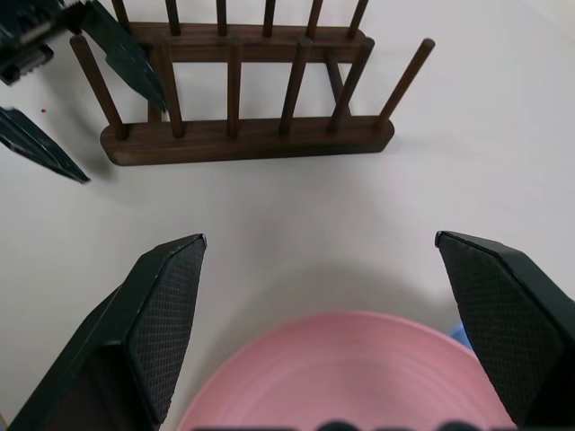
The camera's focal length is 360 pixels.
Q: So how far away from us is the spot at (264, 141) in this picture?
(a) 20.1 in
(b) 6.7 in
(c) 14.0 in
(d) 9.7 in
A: (d)
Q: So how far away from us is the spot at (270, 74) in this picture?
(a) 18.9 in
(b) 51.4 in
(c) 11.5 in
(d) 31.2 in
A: (c)
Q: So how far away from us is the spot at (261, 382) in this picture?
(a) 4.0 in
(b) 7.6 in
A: (b)
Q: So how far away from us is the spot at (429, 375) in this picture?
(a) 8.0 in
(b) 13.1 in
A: (a)
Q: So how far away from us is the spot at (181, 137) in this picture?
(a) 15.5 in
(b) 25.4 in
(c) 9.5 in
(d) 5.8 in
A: (c)
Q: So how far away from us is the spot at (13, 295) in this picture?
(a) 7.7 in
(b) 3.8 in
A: (a)
